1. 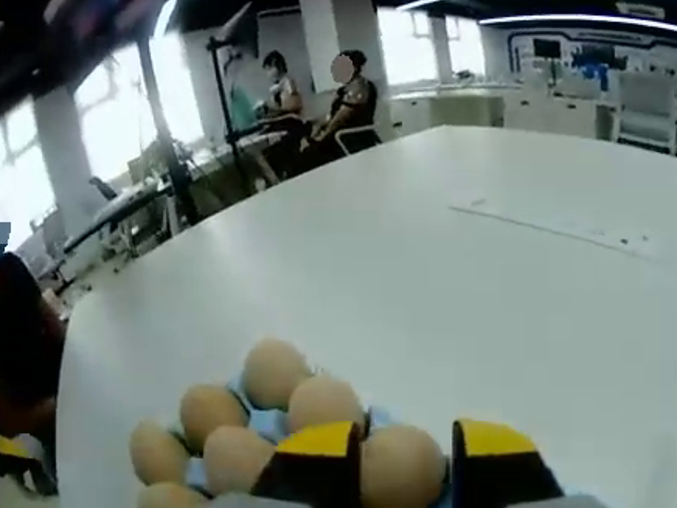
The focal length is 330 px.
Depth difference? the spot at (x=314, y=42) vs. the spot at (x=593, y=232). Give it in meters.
3.621

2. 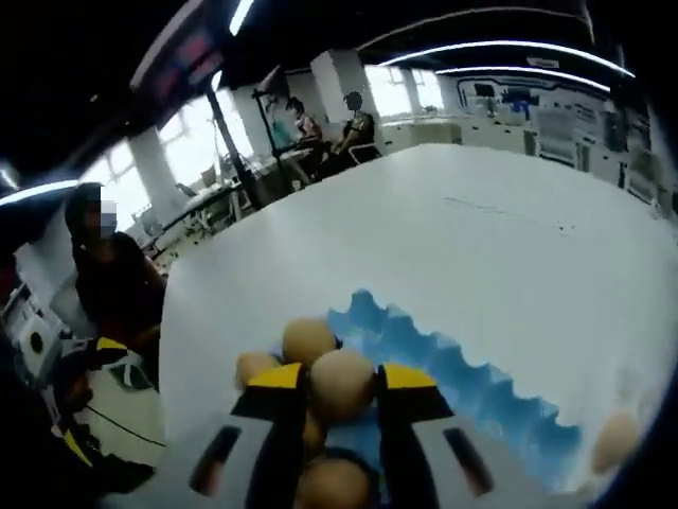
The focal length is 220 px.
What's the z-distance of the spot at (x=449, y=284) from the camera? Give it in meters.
0.228

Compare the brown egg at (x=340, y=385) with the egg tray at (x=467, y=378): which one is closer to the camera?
brown egg

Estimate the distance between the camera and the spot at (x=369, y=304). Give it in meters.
0.201

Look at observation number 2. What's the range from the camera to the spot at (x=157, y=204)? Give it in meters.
3.015

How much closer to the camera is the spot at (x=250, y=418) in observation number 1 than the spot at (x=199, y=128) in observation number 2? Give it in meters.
2.791

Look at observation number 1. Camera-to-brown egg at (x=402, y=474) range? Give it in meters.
0.101

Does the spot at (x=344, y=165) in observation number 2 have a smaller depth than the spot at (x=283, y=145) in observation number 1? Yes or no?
Yes

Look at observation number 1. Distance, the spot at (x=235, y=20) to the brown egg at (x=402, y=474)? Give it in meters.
1.988

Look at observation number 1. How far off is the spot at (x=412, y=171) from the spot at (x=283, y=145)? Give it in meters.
2.034

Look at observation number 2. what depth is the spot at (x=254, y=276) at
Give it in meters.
0.343

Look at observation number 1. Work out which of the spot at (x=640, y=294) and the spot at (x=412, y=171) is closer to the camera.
spot at (x=640, y=294)

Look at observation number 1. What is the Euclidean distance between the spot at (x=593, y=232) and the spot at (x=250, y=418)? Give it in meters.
0.385

